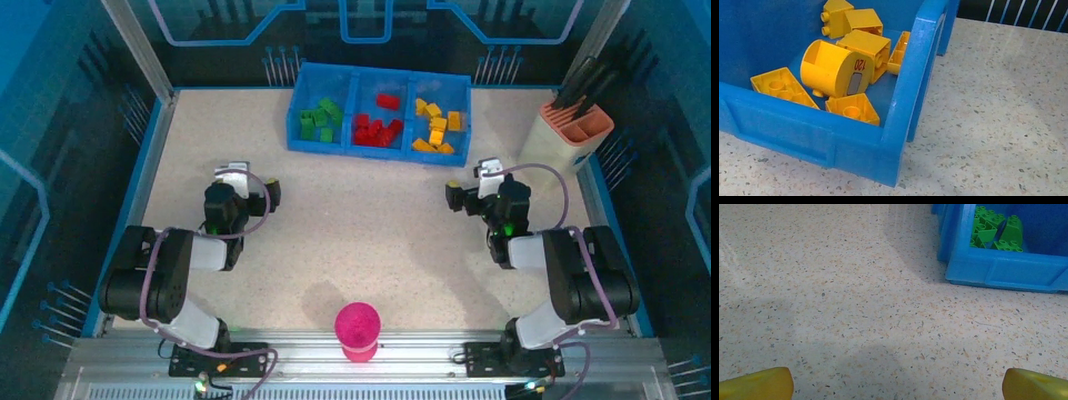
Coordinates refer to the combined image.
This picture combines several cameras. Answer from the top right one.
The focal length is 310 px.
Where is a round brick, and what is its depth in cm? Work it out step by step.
Pixel: (831, 68)
Edge pixels: (828, 97), (843, 48)
Size in the image = √((843 − 828)² + (97 − 48)²) = 51 px
True size ≈ 3.8 cm
Depth = focal length × true size / size in the image = 310 × 3.8 / 51 = 23.1 cm
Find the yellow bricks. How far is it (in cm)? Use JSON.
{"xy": [861, 42], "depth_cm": 27.4}
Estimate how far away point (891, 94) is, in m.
0.273
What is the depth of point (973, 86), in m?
0.294
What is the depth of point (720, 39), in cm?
20.9
